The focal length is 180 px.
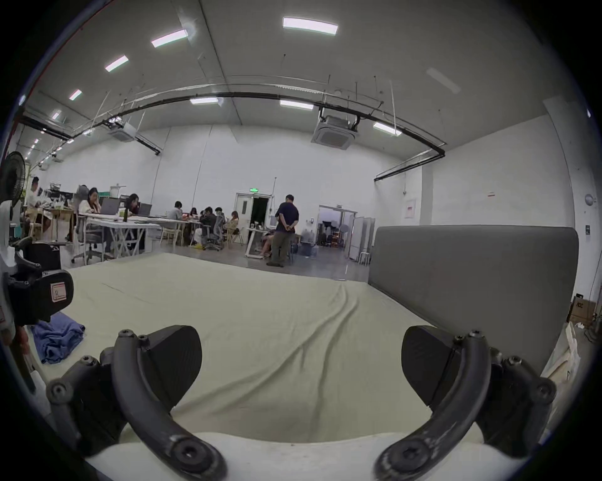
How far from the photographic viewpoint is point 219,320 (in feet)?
1.868

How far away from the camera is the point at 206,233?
4374 mm

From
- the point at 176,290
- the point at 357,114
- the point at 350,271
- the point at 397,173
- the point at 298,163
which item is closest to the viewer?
the point at 176,290

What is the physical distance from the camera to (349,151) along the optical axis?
7347 millimetres

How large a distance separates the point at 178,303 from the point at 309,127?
7.913 m

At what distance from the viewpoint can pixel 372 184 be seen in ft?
24.893

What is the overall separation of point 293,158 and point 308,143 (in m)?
1.011

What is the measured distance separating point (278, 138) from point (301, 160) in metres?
1.450

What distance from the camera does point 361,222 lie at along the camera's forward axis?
675.0cm

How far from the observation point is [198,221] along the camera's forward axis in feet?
14.165

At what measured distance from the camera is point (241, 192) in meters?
6.938

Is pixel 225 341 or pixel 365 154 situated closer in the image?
pixel 225 341

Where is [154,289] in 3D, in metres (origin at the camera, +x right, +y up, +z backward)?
(-0.692, -0.230, -0.632)

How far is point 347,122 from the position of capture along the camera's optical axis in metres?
3.514

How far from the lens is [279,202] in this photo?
7.185 metres

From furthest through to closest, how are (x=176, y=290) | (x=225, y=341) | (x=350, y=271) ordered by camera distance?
(x=350, y=271), (x=176, y=290), (x=225, y=341)

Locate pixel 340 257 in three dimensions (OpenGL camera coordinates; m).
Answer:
(1.714, -0.730, -7.586)

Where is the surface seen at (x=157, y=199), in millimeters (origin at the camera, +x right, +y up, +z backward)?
(-6634, 1892, -6383)

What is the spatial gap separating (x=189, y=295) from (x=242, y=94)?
4227 millimetres

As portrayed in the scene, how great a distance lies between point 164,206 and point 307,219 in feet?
21.553

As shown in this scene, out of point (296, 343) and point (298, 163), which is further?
point (298, 163)

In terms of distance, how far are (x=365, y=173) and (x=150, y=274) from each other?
331.46 inches
